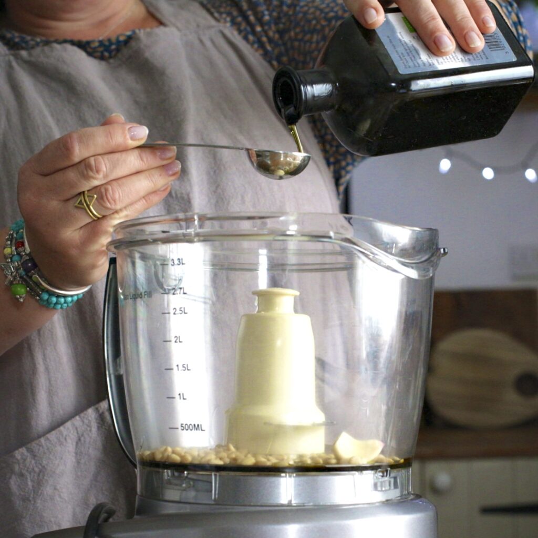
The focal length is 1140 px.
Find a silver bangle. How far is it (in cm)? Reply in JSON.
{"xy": [47, 284], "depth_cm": 75.1}
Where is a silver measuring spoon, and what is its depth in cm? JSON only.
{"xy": [255, 158], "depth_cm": 75.9}
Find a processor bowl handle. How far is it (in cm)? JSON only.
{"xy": [115, 362], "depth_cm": 74.2}
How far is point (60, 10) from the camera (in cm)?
91.9
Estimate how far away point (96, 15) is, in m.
0.94
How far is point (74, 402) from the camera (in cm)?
84.1
